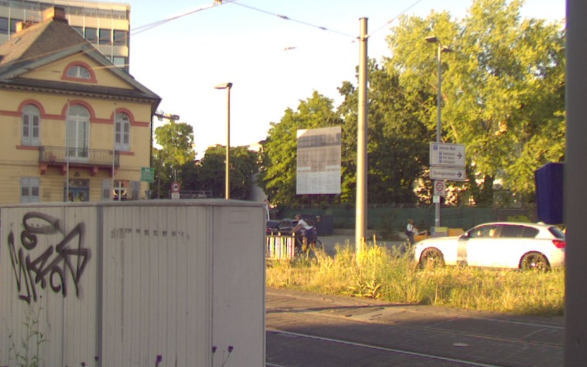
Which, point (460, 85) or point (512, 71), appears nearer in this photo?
point (460, 85)

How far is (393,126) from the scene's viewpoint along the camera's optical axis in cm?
6215

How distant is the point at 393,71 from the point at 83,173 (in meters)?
36.0

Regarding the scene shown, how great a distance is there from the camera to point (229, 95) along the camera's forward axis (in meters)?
16.0

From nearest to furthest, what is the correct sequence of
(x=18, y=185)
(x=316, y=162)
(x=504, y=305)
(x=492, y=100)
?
(x=504, y=305) < (x=18, y=185) < (x=492, y=100) < (x=316, y=162)

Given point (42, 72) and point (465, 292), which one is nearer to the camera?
point (465, 292)

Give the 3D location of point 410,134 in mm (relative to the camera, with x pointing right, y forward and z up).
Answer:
(11272, 63951, 4665)

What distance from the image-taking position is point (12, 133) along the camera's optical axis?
35.2m

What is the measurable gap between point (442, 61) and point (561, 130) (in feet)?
38.7

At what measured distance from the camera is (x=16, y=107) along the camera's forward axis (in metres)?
35.4

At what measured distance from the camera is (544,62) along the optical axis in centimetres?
5762

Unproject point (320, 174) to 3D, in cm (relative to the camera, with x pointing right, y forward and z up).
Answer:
(233, 5959, 81)

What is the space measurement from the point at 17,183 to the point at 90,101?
6.60 metres

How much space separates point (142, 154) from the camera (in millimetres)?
39670

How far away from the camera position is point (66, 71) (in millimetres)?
37067

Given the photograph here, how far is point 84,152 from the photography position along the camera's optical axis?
42.9 meters

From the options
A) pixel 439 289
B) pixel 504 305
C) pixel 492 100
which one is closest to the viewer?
pixel 504 305

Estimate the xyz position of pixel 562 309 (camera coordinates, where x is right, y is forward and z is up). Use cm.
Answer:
(408, 1024, -189)

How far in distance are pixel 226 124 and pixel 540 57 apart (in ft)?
158

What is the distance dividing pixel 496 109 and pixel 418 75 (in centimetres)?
807

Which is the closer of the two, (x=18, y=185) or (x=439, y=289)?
(x=439, y=289)

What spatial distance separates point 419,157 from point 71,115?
34.9 m

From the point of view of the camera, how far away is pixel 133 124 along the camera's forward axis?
39.4 metres
